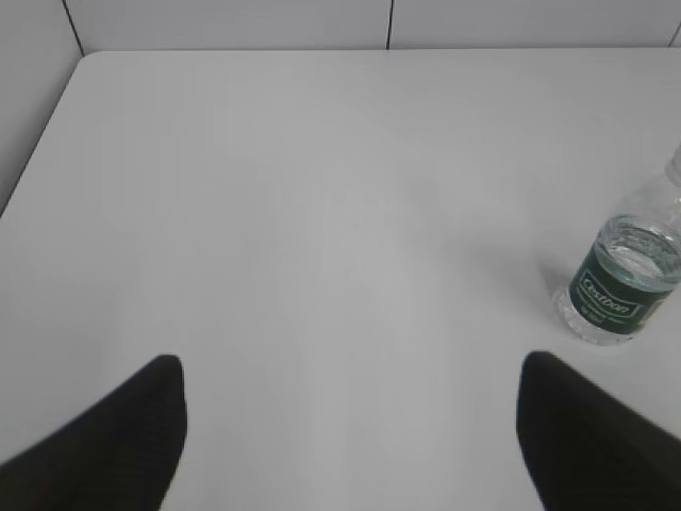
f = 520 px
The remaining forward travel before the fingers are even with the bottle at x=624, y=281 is 22cm.
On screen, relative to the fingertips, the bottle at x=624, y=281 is higher.
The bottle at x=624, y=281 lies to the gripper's right.
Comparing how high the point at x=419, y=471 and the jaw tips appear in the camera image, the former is lower.
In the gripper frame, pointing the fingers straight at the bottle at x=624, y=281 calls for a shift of 19cm right and 8cm down.
